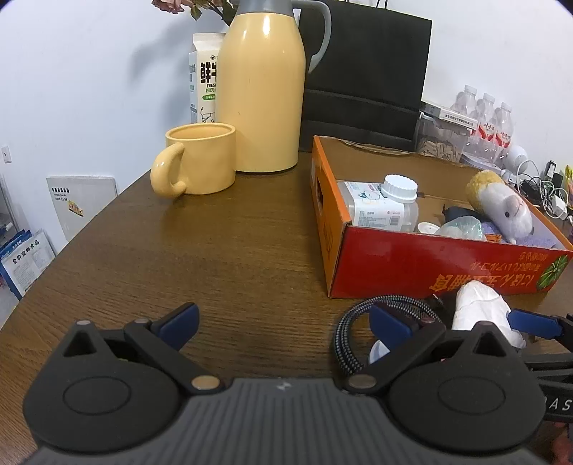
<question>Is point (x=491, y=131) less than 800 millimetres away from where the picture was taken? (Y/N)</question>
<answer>Y</answer>
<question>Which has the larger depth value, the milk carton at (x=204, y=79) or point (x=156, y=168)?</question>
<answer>the milk carton at (x=204, y=79)</answer>
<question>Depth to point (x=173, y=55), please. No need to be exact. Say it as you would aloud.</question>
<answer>four hundred ninety-eight millimetres</answer>
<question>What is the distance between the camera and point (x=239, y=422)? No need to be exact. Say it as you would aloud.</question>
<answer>forty-four millimetres</answer>
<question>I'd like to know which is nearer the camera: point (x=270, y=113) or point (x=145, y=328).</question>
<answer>point (x=145, y=328)</answer>
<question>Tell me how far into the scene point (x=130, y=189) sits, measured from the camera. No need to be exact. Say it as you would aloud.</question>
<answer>three hundred thirty-two millimetres</answer>
